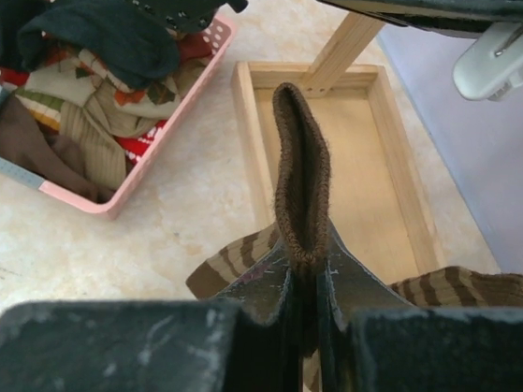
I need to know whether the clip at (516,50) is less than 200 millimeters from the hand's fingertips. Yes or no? yes
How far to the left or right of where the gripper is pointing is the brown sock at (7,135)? 326 millimeters left
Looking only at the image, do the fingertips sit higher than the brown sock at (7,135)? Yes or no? no
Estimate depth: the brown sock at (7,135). roughly 418 millimeters
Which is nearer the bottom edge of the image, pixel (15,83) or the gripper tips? the gripper tips
